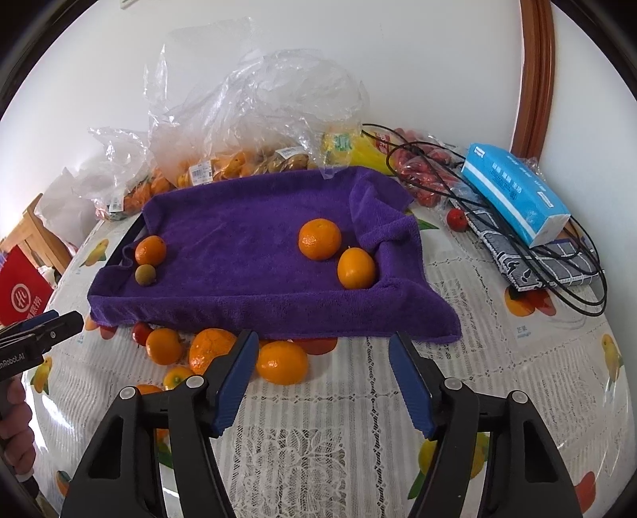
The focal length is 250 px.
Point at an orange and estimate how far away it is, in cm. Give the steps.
Position in the image: (319, 236)
Edges: (298, 239), (341, 239)
Size in the image = 341 - 298 = 43 px
Actual size ≈ 4.0 cm
Distance = focal length · actual size / size in the image = 250 · 4.0 / 43 = 23.3 cm
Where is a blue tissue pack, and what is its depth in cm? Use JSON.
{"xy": [516, 191], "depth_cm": 21.3}
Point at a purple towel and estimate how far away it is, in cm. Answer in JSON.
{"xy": [235, 270], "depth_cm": 23.6}
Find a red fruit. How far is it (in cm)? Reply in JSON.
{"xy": [456, 220], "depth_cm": 25.5}
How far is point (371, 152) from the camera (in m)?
0.338
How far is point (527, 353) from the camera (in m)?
0.150
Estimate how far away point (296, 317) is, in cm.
17.5
